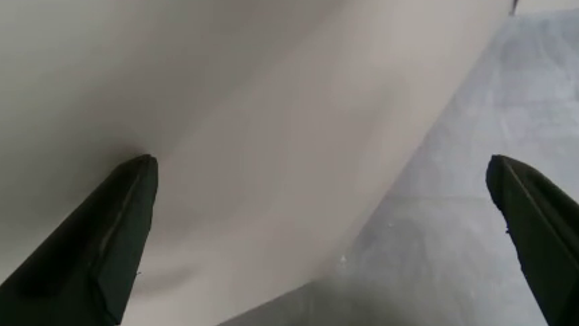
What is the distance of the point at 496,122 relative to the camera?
2.116 ft

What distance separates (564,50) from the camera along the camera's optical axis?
2.049ft

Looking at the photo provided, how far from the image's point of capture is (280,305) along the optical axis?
0.717m

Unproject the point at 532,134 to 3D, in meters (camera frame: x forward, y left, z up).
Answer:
(0.628, -0.350, 0.040)

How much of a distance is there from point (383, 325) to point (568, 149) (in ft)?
1.204

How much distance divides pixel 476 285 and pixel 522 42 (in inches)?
14.04

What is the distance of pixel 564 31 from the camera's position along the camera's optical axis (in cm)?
62.3

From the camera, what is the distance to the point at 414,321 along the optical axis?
0.644 metres

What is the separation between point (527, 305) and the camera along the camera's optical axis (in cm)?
60.0

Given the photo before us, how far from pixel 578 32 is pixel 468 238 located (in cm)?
32.9

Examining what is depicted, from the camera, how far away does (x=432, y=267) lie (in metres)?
0.647

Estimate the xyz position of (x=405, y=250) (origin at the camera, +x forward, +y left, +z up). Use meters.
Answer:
(0.663, -0.176, -0.133)

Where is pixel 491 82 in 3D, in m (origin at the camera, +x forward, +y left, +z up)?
(0.651, -0.299, 0.119)

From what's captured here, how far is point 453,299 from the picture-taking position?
0.631 meters

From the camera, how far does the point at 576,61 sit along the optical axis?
0.620m
